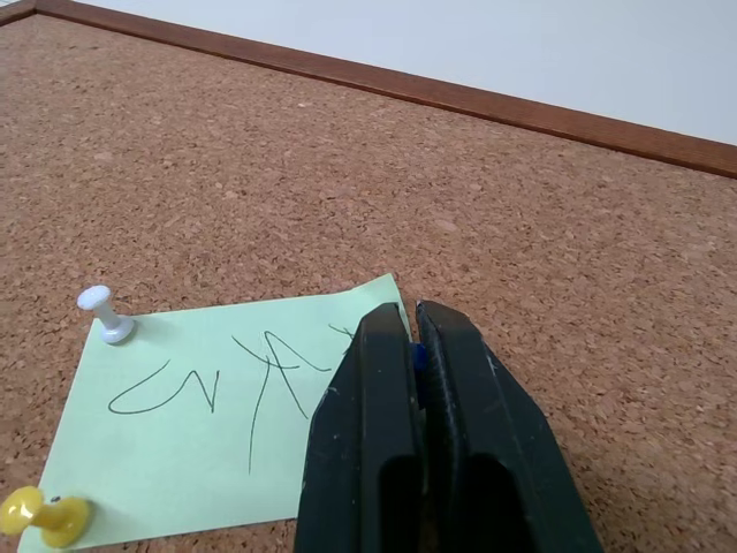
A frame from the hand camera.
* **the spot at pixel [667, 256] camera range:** 12.4 centimetres
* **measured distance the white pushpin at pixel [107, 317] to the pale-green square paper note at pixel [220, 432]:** 3.8 centimetres
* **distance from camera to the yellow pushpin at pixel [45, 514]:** 7.2 centimetres
